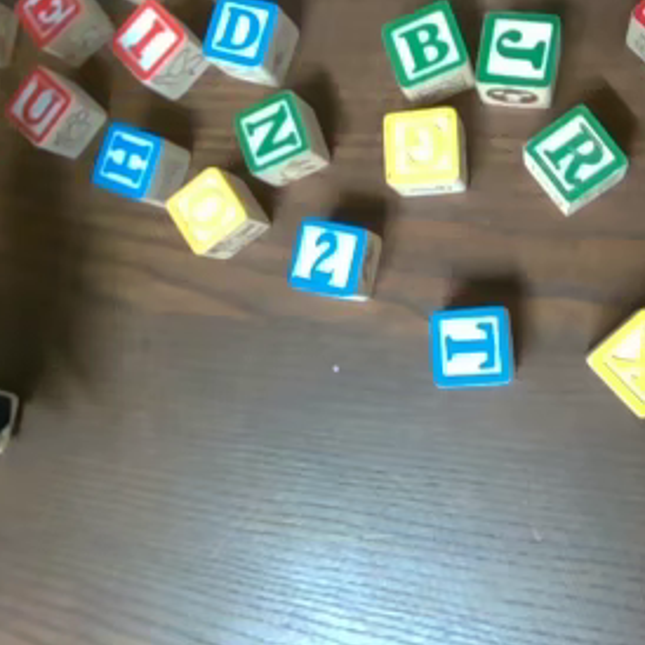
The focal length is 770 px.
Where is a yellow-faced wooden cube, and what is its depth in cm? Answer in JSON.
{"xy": [424, 133], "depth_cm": 31.3}
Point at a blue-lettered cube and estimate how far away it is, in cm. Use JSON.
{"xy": [335, 253], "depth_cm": 32.1}
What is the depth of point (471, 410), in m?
0.33
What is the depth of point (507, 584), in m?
0.32
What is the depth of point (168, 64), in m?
0.35
